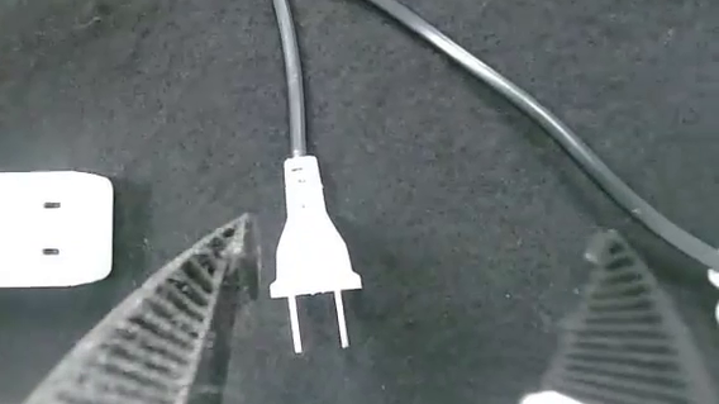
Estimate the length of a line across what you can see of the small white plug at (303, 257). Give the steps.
Actual size ~ 1.9 cm
Edges: (275, 268), (343, 243)
Size in pixels = sqrt((343 - 275)**2 + (268 - 243)**2) = 72 px
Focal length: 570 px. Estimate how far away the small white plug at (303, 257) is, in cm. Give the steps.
Depth = focal length * actual size / size in pixels = 570 * 1.9 / 72 = 15.0 cm
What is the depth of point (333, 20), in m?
0.170
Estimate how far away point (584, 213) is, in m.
0.159
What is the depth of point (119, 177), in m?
0.168
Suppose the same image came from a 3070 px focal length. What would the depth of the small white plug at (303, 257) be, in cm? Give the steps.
Depth = focal length * actual size / size in pixels = 3070 * 1.9 / 72 = 81.0 cm
